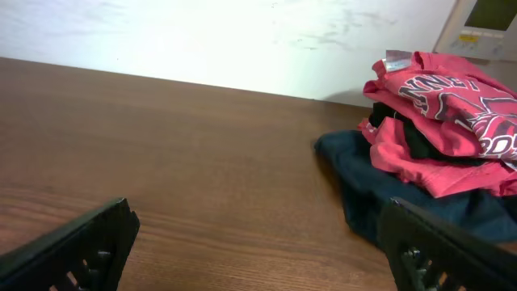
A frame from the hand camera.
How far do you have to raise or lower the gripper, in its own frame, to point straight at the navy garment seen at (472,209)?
11.7 cm down
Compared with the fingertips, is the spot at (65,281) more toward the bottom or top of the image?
bottom
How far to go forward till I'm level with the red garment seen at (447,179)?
16.8 cm
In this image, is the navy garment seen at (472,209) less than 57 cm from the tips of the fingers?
yes
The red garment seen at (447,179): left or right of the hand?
right
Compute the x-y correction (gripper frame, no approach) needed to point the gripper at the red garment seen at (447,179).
20.4 cm right / 7.8 cm down
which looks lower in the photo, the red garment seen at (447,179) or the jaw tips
the jaw tips
